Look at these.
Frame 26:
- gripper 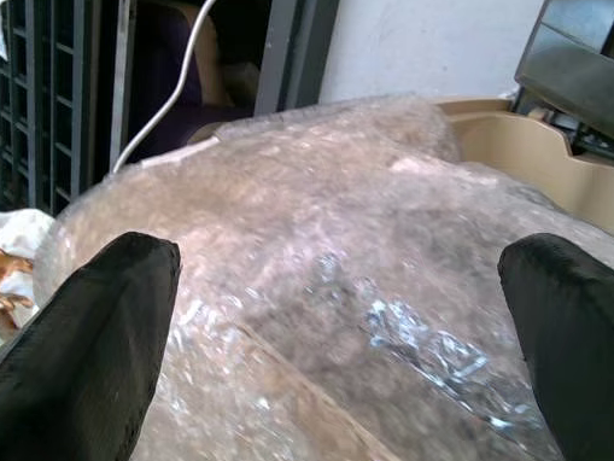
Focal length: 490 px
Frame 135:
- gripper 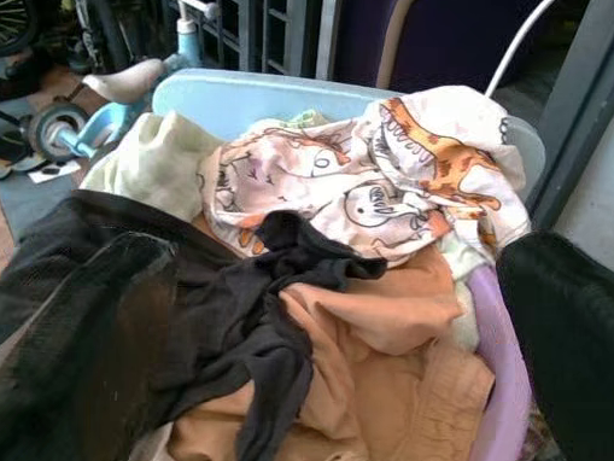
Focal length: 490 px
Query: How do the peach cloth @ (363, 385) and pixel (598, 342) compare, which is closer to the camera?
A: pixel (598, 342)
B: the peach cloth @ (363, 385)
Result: A: pixel (598, 342)
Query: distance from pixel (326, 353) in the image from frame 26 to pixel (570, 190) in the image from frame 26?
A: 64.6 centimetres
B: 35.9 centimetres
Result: B: 35.9 centimetres
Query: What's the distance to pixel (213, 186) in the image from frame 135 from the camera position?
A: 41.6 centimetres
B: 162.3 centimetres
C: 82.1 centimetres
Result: A: 41.6 centimetres
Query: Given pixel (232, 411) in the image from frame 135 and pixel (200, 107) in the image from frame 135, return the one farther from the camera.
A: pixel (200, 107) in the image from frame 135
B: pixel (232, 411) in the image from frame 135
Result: A: pixel (200, 107) in the image from frame 135
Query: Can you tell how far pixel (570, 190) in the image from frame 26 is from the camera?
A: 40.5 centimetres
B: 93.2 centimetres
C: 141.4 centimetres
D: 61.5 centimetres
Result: A: 40.5 centimetres
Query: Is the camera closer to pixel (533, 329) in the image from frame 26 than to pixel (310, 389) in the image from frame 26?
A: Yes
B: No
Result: A: Yes
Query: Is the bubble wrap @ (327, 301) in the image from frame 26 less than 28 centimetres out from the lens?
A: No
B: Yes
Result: B: Yes
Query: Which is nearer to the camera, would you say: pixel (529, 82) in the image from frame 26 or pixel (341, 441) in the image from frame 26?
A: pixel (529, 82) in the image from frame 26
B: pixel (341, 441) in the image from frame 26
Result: B: pixel (341, 441) in the image from frame 26
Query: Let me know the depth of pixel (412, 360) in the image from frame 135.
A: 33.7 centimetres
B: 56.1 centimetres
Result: A: 33.7 centimetres
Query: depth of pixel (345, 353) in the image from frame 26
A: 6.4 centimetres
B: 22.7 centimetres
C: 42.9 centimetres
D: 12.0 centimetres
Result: D: 12.0 centimetres
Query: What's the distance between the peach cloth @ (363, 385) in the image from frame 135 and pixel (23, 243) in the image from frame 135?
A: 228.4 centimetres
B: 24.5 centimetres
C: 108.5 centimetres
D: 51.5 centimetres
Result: B: 24.5 centimetres
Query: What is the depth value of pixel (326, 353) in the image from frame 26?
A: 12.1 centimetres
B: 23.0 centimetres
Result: A: 12.1 centimetres
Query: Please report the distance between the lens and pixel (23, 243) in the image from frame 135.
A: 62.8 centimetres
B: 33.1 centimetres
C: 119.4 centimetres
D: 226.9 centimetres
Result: B: 33.1 centimetres
